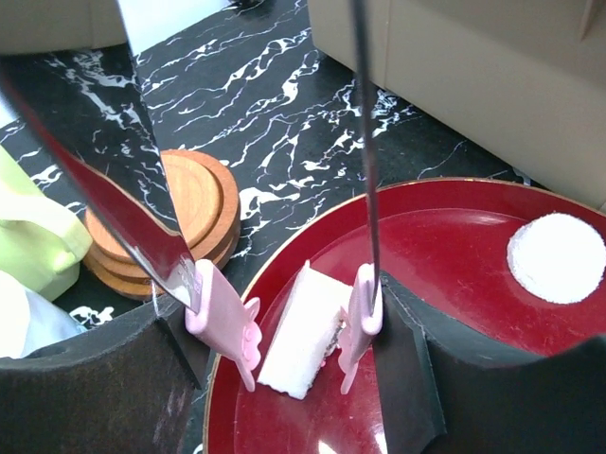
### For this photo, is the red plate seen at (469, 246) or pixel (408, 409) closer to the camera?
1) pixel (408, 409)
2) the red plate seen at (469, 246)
1

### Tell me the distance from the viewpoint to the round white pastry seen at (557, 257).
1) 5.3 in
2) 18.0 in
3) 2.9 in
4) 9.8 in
4

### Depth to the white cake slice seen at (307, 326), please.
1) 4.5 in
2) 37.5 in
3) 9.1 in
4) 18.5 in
3

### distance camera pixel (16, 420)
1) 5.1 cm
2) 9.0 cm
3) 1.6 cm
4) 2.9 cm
1

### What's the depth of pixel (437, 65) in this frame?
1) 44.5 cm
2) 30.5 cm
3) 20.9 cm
2

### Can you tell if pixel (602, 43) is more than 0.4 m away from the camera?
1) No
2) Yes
1

